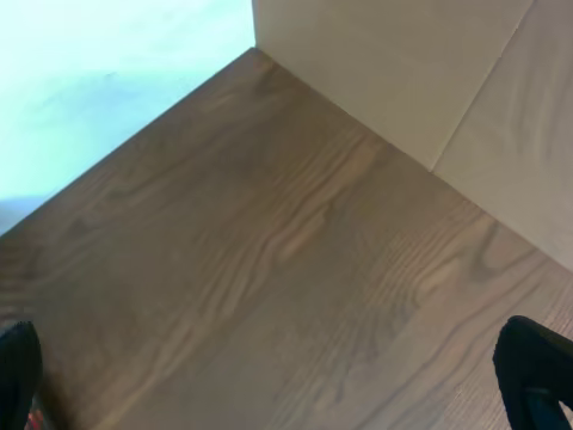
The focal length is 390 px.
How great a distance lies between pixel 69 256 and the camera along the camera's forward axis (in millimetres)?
583

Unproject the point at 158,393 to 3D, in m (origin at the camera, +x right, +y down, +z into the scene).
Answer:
(-0.170, 0.235, 0.502)

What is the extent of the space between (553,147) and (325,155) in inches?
12.27

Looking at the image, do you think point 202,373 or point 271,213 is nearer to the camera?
point 202,373

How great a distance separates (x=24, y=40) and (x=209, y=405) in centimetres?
50.1

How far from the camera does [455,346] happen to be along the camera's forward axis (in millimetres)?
520

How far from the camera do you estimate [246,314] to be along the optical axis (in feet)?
1.779

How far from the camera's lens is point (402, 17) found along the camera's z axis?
0.470 meters

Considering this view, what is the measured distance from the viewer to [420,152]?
24.21 inches

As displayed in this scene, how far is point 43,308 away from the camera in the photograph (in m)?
0.550

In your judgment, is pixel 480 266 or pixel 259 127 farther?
pixel 259 127

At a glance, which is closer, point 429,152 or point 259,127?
point 429,152

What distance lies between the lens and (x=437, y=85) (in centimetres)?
50.4

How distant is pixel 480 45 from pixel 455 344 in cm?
36.8

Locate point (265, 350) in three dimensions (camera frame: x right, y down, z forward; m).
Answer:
(-0.029, 0.183, 0.522)

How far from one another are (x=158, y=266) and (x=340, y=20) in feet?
1.455

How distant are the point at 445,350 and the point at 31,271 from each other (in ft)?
2.005

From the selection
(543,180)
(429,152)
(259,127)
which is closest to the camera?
(543,180)

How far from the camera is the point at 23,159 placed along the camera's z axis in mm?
543

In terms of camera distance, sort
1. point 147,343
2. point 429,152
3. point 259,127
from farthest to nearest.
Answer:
1. point 259,127
2. point 429,152
3. point 147,343

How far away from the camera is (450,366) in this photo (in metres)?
0.511

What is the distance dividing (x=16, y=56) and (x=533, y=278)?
733 mm

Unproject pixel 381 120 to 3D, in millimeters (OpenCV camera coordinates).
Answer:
(152, -154, 632)
